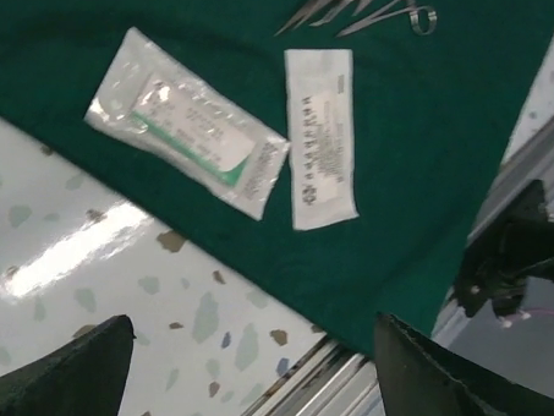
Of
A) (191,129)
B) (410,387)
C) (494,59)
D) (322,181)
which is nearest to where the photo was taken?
(410,387)

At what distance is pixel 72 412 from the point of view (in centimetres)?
9.8

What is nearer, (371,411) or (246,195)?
(246,195)

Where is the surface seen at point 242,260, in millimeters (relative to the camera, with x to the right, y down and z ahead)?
(-23, 36, 326)

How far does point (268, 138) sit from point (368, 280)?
161 mm

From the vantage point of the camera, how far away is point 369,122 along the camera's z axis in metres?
0.395

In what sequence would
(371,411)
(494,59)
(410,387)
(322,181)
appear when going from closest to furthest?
(410,387) < (322,181) < (371,411) < (494,59)

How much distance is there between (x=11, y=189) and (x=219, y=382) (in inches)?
7.27

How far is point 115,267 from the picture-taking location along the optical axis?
0.279m

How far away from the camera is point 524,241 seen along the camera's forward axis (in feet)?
1.650

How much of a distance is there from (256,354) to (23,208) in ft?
0.616

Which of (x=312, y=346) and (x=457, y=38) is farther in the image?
(x=457, y=38)

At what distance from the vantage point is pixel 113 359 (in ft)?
0.408

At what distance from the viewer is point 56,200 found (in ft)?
0.840

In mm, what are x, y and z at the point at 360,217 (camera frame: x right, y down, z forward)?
(69, 8, 397)

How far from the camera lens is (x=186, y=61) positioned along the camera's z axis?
29.1 centimetres

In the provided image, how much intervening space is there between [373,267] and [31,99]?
0.290m

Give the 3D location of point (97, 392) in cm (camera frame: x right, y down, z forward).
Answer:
(-4.3, 4.4, 11.1)

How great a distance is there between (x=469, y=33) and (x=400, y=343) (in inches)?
17.28

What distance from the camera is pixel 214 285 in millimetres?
322

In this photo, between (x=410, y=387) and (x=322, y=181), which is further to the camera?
(x=322, y=181)

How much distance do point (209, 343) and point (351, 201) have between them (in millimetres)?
158

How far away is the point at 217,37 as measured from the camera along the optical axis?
30.3 centimetres
